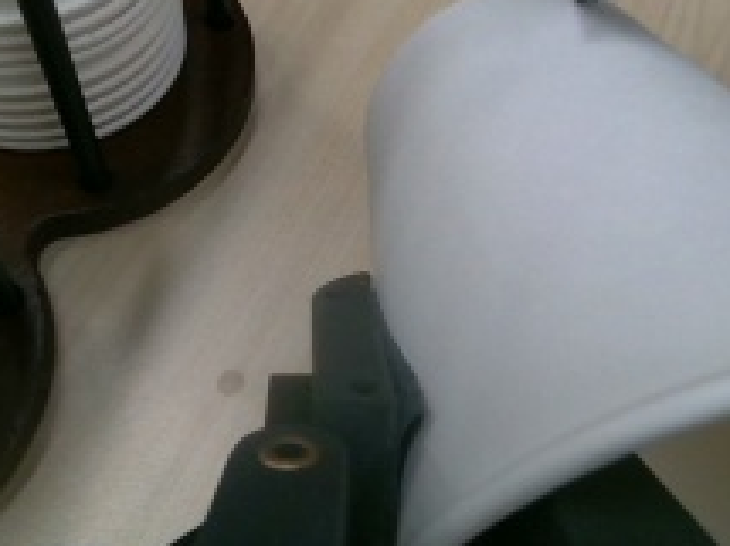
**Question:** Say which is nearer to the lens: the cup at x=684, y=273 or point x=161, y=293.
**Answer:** The cup at x=684, y=273.

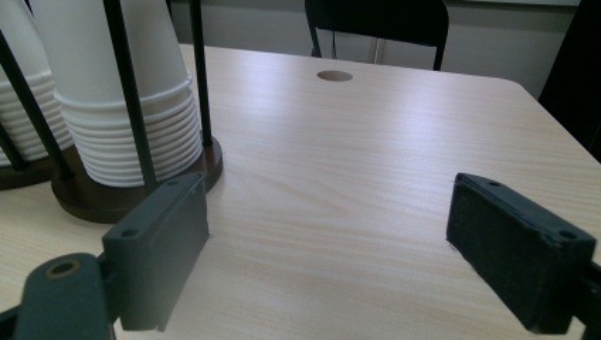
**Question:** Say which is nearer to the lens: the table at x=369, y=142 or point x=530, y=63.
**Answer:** The table at x=369, y=142.

